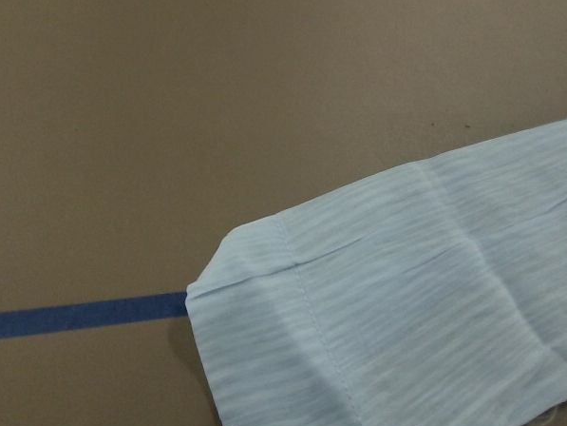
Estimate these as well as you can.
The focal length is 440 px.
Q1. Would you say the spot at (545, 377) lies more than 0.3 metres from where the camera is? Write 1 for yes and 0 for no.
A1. 0

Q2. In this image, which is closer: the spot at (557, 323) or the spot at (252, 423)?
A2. The spot at (252, 423).

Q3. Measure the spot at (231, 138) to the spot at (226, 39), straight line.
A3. 0.067 metres.

